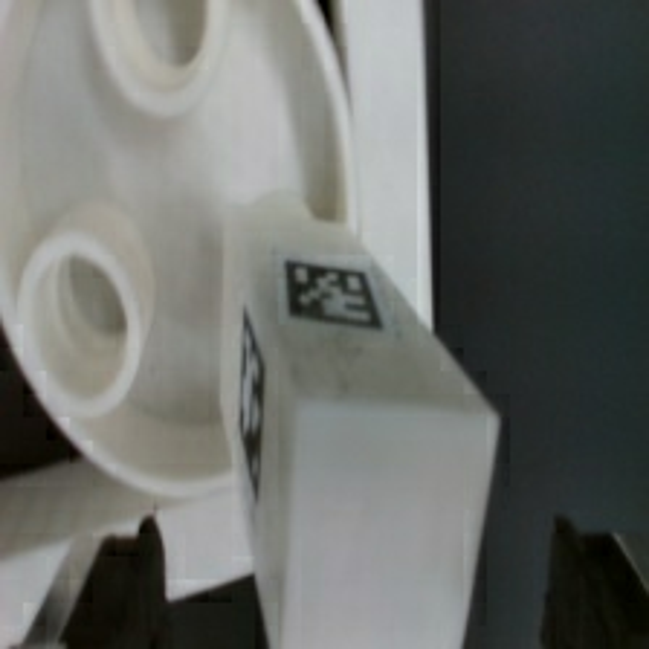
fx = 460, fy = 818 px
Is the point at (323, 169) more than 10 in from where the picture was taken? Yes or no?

no

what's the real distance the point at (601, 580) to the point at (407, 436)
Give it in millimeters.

approximately 31 mm

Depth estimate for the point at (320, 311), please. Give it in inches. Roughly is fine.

approximately 4 in

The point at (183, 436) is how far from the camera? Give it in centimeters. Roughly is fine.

approximately 16 cm

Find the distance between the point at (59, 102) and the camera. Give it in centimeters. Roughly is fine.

approximately 14 cm

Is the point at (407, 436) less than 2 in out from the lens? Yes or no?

no

